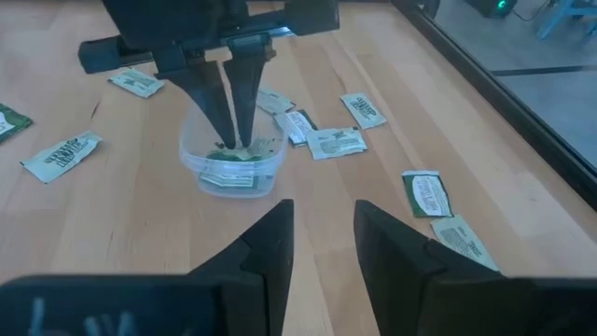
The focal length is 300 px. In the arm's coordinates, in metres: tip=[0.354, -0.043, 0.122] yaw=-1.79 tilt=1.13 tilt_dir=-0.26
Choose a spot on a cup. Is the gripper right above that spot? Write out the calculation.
Cup: at (216, 175)
Going straight down, the gripper lands at: (297, 328)
Error right in the picture ≈ -0.068 m
Error up in the picture ≈ 0.101 m
Picture right, in the arm's axes = (cos(yaw), sin(yaw)) = (cos(-1.79), sin(-1.79)) = (-0.217, -0.976)
Picture up, in the arm's axes = (-sin(yaw), cos(yaw)) = (0.976, -0.217)
Move = error right × picture right + error up × picture up = -0.068 × (-0.217, -0.976) + 0.101 × (0.976, -0.217) = (0.113, 0.044) m
New position = tip + move = (0.354, -0.043) + (0.113, 0.044) = (0.467, 0.001) m
Length of the move = √(0.113² + 0.044²) = 0.121 m
Lined up (within 0.02 m)? 0.121 ≥ 0.02, so no
